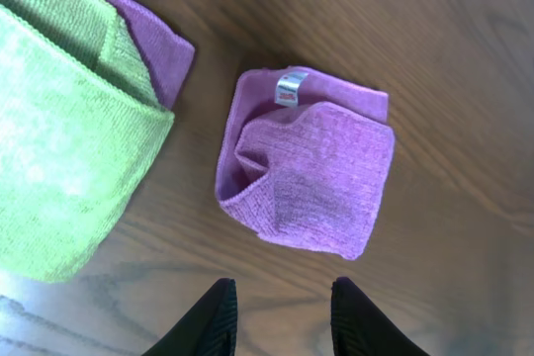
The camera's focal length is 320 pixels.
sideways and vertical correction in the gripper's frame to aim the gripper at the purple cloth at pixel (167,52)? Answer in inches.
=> 2.9in to the left, then 2.1in up
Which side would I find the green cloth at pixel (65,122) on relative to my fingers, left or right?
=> left
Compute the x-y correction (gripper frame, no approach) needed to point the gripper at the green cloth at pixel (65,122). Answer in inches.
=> 4.3in to the left, then 1.0in up
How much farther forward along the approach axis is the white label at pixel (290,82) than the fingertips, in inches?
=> 8.4in
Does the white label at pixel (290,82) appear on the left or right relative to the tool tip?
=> right
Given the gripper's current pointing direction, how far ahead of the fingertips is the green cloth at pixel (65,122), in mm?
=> 90mm
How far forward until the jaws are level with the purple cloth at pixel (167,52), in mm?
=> 156mm
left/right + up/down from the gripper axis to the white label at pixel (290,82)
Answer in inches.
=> 0.4in to the right, then 1.0in up
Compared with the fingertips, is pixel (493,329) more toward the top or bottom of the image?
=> bottom
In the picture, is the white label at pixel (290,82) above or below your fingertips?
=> above
